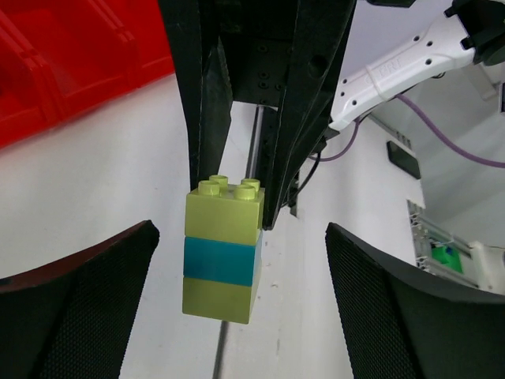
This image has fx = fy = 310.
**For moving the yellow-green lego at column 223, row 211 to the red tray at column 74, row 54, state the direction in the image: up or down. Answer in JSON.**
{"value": "up"}

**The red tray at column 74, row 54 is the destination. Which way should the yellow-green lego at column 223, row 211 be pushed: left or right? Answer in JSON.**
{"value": "left"}

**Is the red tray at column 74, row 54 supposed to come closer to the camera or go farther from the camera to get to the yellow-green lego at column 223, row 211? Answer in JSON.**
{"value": "closer"}

